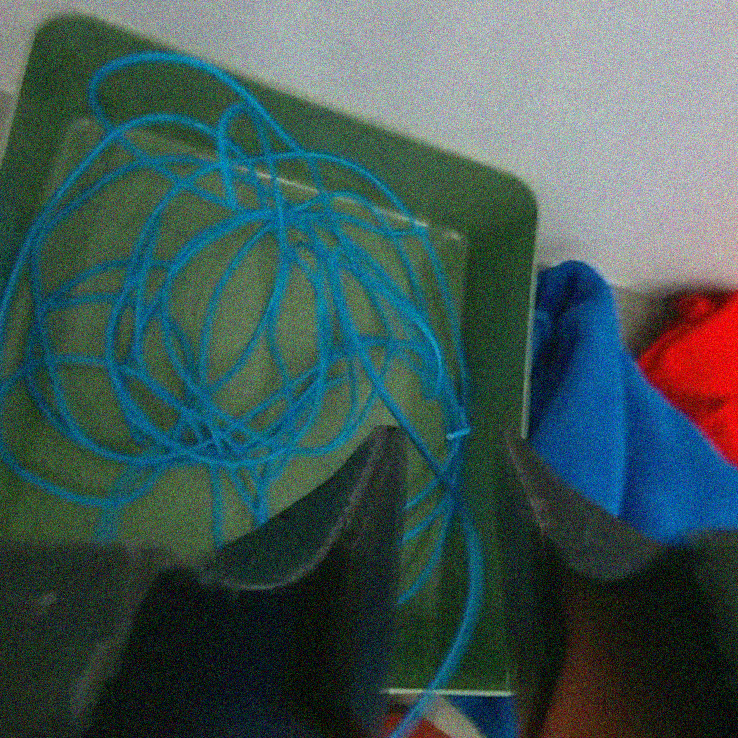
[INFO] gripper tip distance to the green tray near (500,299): 13.0 cm
